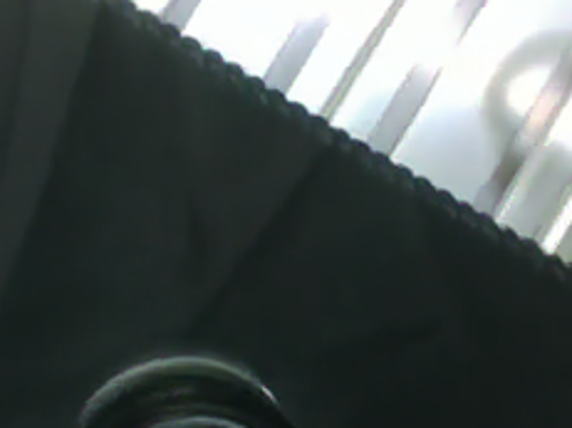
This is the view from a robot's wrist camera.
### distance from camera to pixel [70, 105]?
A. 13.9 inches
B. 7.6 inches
A. 13.9 inches

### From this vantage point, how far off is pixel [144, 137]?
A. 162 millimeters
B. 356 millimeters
B. 356 millimeters

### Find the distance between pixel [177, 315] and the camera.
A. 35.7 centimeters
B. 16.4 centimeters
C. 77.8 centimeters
A. 35.7 centimeters

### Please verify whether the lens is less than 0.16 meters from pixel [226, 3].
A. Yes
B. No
B. No

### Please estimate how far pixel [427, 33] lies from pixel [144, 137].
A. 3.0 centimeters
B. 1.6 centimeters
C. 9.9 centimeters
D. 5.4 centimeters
C. 9.9 centimeters

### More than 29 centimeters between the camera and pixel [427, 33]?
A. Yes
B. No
A. Yes

